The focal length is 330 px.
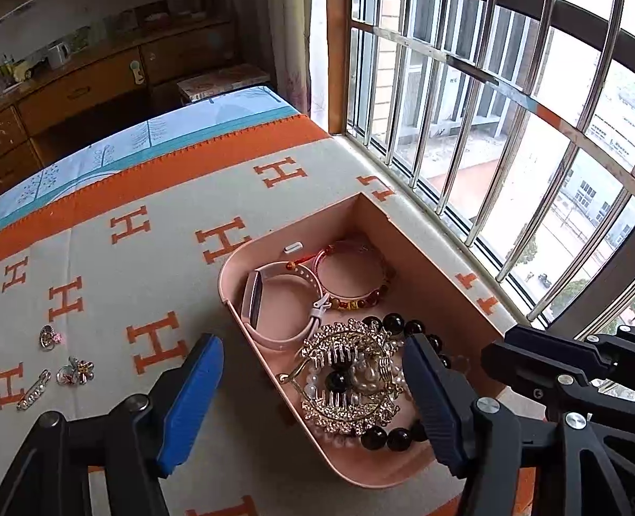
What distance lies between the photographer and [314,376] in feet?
0.657

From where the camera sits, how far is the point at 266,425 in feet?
0.609

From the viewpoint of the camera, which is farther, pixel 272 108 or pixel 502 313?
pixel 272 108

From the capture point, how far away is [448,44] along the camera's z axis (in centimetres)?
52.8

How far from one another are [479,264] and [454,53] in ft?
1.536

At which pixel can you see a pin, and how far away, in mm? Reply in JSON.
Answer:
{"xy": [70, 372], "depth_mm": 194}

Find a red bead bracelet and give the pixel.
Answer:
(353,274)

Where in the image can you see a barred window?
(548, 110)

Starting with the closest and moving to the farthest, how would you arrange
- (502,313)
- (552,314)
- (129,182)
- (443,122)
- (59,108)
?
(502,313), (129,182), (552,314), (443,122), (59,108)

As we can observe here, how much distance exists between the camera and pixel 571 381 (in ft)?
0.289

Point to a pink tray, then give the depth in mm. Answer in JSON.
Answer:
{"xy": [363, 472], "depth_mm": 162}

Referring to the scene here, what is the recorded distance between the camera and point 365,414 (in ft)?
0.561

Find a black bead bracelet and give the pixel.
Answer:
(395, 435)

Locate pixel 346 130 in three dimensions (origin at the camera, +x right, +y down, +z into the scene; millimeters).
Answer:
(101, -434, 1049)

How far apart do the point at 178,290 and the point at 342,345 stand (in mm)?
142

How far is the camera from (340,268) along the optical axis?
259 millimetres

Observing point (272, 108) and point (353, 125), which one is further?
point (353, 125)

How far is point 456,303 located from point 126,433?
19.7cm

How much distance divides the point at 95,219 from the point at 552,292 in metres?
0.747

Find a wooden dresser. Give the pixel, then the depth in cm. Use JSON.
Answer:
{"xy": [100, 94], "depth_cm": 80.7}

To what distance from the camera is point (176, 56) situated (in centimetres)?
85.2

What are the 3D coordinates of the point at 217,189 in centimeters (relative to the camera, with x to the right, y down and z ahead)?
(-10.7, -7.3, 32.9)

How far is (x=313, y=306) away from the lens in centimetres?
21.8
